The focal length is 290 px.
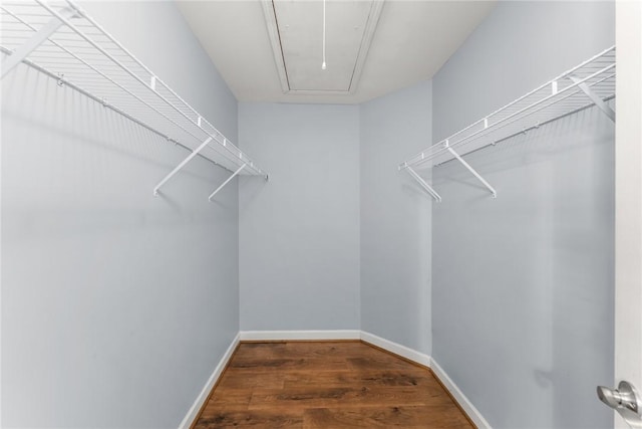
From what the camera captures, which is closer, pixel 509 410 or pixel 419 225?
pixel 509 410

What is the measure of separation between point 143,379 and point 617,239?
1716mm

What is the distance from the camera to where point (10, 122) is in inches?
27.6

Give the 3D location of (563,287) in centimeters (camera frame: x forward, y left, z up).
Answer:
(114, -97, -29)

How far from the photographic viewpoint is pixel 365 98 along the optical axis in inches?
107

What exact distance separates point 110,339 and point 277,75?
2047 millimetres

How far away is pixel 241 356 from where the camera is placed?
256 centimetres

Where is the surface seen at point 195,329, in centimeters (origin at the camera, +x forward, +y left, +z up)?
(180, 79, -72)

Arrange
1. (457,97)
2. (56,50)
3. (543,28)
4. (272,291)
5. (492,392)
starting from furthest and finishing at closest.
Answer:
(272,291)
(457,97)
(492,392)
(543,28)
(56,50)

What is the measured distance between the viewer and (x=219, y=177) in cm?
225

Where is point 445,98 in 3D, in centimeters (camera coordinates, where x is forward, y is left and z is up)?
(212, -93, 86)

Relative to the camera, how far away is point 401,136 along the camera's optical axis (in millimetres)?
2529

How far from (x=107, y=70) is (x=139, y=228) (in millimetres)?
610

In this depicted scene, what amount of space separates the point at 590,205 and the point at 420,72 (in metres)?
1.65

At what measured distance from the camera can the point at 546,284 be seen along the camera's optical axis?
1229 mm

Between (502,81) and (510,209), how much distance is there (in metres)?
0.67

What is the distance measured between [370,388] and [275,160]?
2.12 meters

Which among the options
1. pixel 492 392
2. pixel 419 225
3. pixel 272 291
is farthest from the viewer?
pixel 272 291

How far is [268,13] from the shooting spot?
155cm

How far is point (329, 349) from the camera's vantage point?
8.79ft

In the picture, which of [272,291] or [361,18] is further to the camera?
[272,291]

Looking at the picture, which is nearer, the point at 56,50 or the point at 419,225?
the point at 56,50

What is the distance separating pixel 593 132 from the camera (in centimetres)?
101
